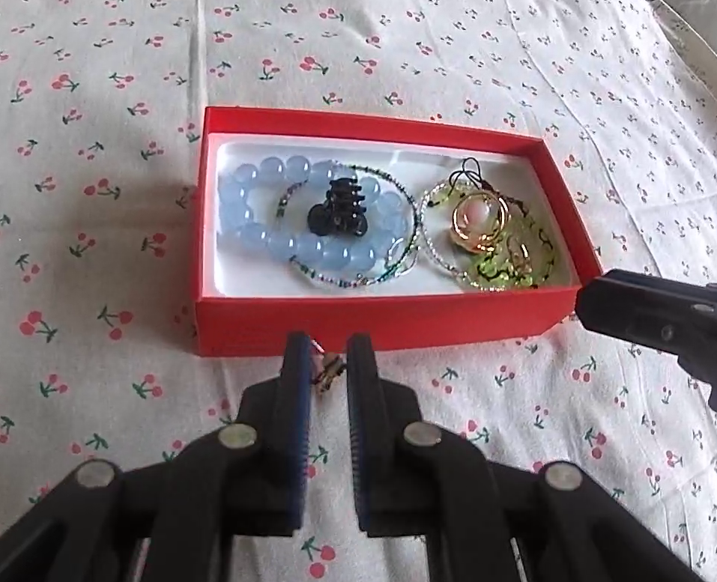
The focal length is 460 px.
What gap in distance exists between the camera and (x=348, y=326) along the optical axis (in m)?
0.174

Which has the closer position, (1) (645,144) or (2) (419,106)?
(2) (419,106)

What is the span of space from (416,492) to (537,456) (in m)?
0.160

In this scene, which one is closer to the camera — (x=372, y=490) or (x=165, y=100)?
(x=372, y=490)

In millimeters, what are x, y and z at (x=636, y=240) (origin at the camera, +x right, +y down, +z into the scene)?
(204, -31, 292)

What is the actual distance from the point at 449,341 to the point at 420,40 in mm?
242

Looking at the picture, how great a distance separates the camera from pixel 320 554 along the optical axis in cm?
16.1

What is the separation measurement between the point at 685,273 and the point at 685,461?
0.495 ft

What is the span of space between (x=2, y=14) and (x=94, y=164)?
182mm

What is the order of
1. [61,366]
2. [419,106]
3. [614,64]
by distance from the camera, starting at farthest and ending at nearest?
[614,64] > [419,106] > [61,366]

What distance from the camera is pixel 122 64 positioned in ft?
0.745

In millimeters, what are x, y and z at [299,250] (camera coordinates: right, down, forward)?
(-23, -15, 175)

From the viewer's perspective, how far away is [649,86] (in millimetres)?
418

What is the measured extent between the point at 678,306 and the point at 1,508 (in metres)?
0.246

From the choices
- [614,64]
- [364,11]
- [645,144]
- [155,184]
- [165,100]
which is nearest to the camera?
[155,184]

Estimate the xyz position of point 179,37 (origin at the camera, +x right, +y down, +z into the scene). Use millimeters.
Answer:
(-115, -161, 249)

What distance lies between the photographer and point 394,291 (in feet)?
0.606

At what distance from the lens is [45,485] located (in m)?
0.136

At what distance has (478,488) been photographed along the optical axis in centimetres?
6.9

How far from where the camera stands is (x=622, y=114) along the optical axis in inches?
14.57

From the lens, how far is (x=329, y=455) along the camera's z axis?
183 mm

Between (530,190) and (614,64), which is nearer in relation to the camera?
(530,190)
